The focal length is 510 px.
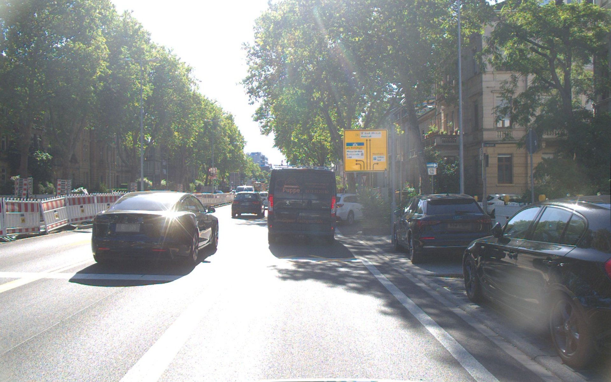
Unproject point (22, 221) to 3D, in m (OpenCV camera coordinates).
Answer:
(-8.18, 0.91, 14.57)

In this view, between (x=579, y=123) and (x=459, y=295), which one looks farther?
(x=579, y=123)

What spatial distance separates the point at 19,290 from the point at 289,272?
14.6 ft

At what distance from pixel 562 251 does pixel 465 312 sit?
2.02m

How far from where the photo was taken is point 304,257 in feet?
39.6

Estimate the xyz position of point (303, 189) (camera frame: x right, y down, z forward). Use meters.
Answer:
(-0.19, 0.03, 14.64)

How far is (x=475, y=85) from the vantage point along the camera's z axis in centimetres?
3794

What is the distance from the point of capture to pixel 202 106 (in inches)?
2892

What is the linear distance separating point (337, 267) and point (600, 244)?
6.42 meters

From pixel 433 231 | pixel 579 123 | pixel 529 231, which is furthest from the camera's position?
pixel 579 123

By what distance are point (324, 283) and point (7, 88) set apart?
42.5m

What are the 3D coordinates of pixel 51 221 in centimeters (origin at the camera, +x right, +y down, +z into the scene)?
(-822, 100, 1627)

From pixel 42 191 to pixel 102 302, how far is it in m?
55.9

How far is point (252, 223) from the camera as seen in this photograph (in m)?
23.6

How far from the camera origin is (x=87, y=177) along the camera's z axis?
77.7 m

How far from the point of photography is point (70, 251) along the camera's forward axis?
12.2 meters

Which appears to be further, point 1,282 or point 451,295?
point 1,282

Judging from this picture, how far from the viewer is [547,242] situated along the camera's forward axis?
199 inches

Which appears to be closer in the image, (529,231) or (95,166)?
(529,231)

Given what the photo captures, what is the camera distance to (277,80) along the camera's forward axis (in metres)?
42.2

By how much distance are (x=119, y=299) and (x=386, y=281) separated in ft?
14.2

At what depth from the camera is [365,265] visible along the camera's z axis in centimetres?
1101

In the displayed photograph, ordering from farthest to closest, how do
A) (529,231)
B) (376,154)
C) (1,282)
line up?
(376,154)
(1,282)
(529,231)
